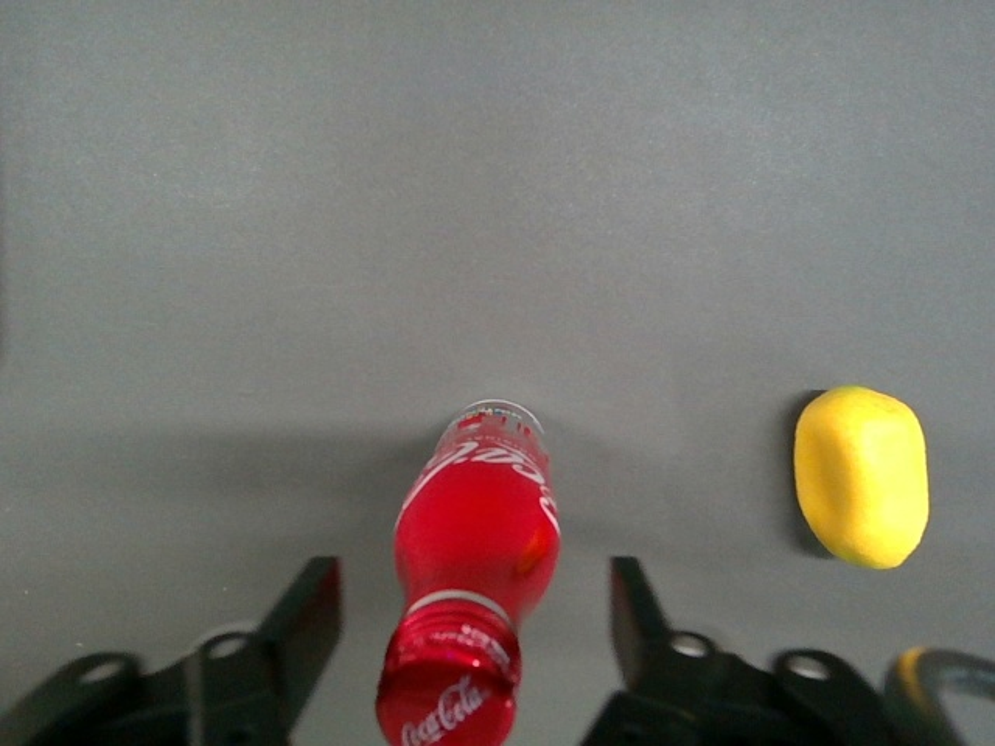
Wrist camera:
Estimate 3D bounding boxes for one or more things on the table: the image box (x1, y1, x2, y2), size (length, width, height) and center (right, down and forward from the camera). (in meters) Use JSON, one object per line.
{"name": "yellow lemon", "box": [794, 385, 928, 569], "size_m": [0.076, 0.042, 0.041], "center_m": [0.161, 0.045, 0.267]}

